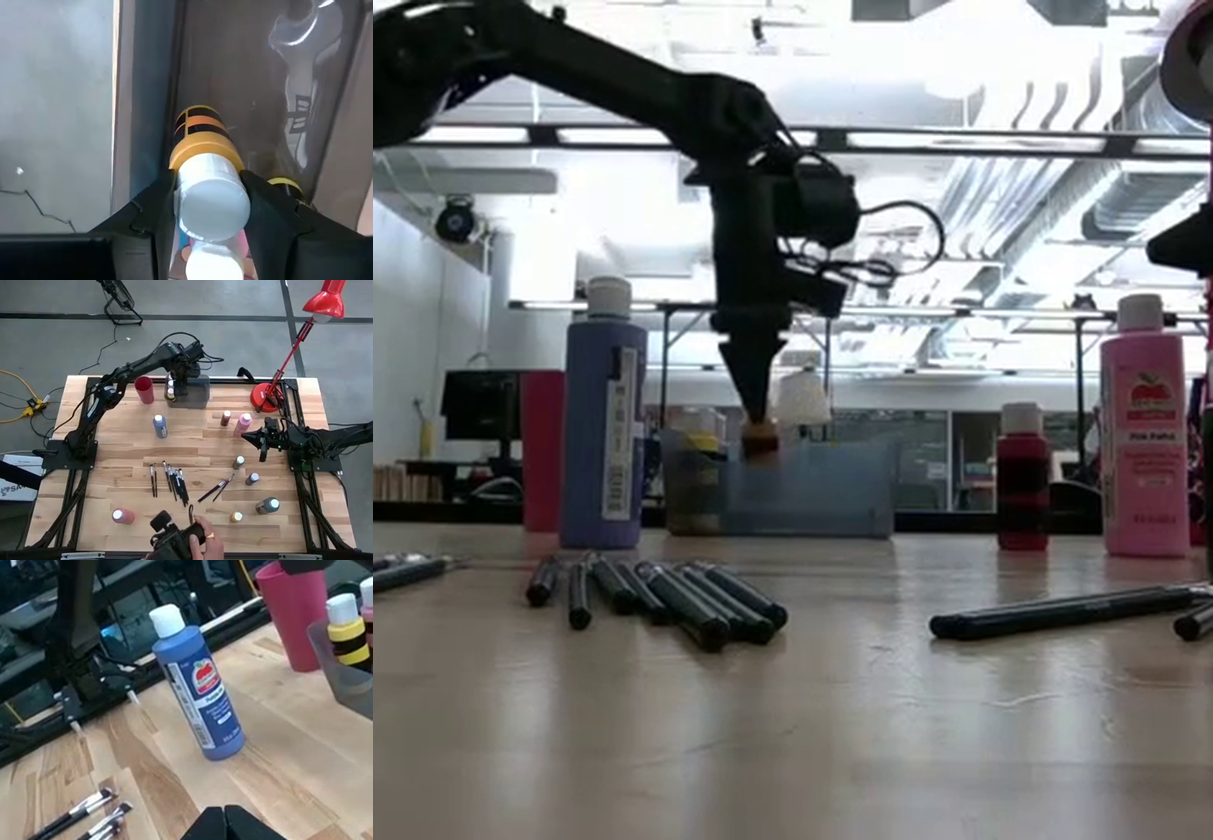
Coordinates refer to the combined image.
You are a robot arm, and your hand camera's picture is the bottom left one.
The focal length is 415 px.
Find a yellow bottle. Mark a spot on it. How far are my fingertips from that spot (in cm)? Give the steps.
Where the fingertips would meet: at (231, 822), depth ≈ 10.9 cm
Yellow bottle: at (349, 633), depth ≈ 39.8 cm
Forward = object depth - fingertip depth = 39.8 - 10.9 = 28.9 cm
Right of the fingertips ≈ 14.2 cm
Down from the fingertips ≈ -13.2 cm
Distance = sqrt(forward^2 + right^2 + down^2) = sqrt(28.9^2 + 14.2^2 + (-13.2)^2) = 34.8 cm
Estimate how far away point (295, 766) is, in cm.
39.0
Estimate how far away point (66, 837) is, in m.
0.448
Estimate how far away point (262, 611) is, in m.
0.771
